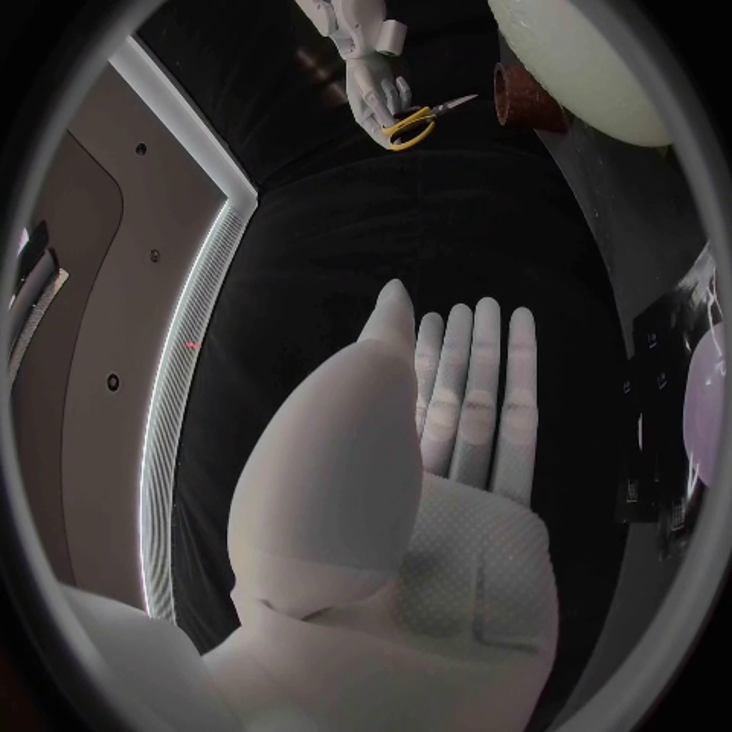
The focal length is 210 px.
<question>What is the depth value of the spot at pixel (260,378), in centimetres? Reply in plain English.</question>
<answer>Estimated at 72 cm.</answer>
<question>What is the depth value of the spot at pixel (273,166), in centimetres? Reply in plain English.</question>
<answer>Estimated at 114 cm.</answer>
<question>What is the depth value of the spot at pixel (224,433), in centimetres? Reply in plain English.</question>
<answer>Estimated at 73 cm.</answer>
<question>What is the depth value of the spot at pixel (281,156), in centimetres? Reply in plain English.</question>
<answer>Estimated at 106 cm.</answer>
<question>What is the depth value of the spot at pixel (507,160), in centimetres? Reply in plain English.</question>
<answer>Estimated at 57 cm.</answer>
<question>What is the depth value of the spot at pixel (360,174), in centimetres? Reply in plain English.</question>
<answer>Estimated at 85 cm.</answer>
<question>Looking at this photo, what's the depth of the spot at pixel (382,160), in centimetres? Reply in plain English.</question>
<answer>The spot at pixel (382,160) sits about 83 cm away.</answer>
